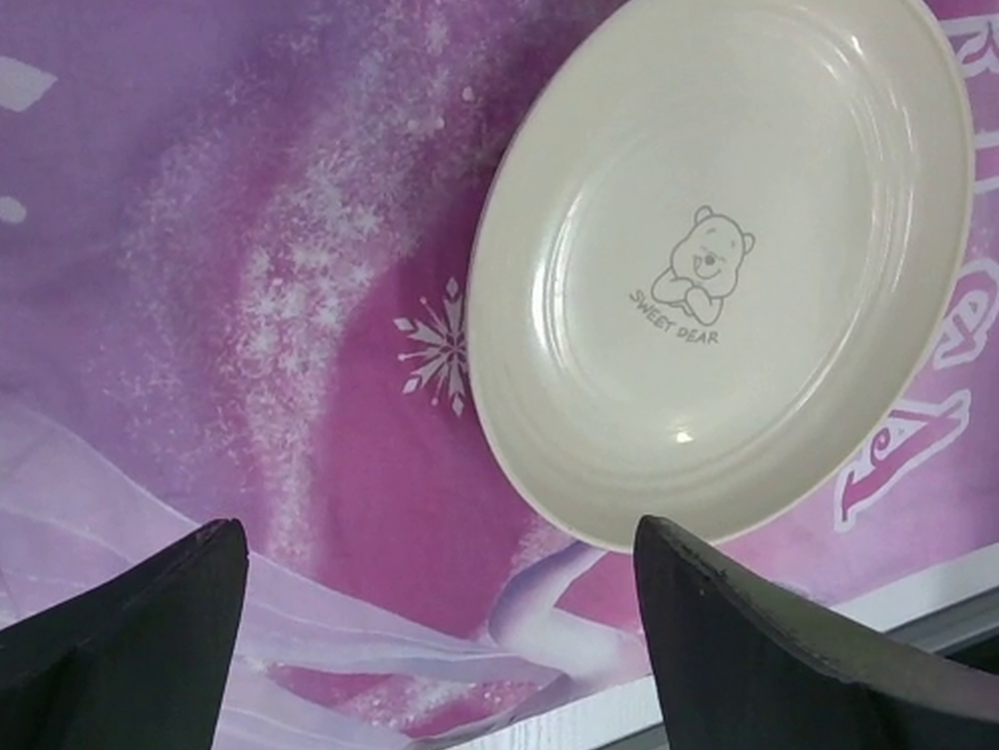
Laterally, the cream plate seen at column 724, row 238 lies away from the gripper tips by 10 cm to the right.
